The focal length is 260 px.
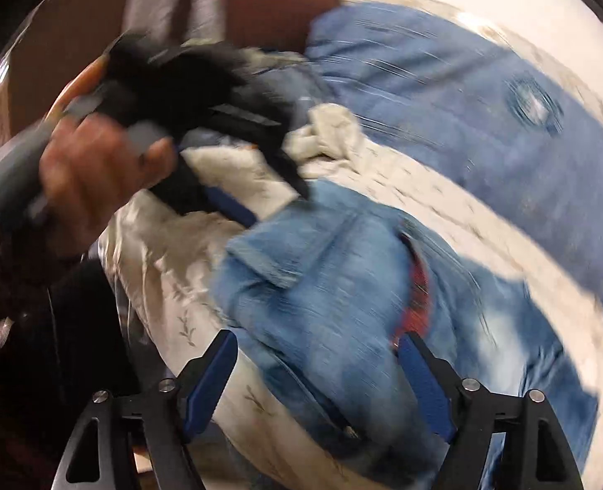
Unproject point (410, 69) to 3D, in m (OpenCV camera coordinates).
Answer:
(0.240, -0.407, 0.448)

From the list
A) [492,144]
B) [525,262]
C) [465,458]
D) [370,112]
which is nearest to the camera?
[465,458]

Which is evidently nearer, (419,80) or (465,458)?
(465,458)

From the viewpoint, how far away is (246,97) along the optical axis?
0.449 feet

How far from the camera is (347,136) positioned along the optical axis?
0.432m

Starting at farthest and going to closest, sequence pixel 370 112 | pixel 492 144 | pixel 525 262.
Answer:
1. pixel 370 112
2. pixel 492 144
3. pixel 525 262

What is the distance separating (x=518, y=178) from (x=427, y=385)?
1.789 feet

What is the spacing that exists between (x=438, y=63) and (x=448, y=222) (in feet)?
1.314

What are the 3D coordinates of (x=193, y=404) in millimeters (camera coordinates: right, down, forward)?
(-34, 48, 63)

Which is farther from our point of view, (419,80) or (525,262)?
(419,80)

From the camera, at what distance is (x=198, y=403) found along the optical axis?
0.217ft

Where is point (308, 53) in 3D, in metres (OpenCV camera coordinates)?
(0.010, -0.517, 0.551)

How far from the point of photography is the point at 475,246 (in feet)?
1.023

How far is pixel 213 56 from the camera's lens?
0.371 feet

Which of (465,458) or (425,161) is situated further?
(425,161)

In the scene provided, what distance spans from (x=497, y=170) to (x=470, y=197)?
0.112 meters

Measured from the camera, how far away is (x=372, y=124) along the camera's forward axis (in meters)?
0.515

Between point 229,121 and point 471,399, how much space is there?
0.181 m

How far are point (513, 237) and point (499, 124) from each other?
25.0cm

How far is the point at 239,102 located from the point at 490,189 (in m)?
0.512

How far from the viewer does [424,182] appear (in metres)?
0.402

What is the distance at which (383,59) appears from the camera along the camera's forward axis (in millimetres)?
470

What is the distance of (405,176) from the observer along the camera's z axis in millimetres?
406
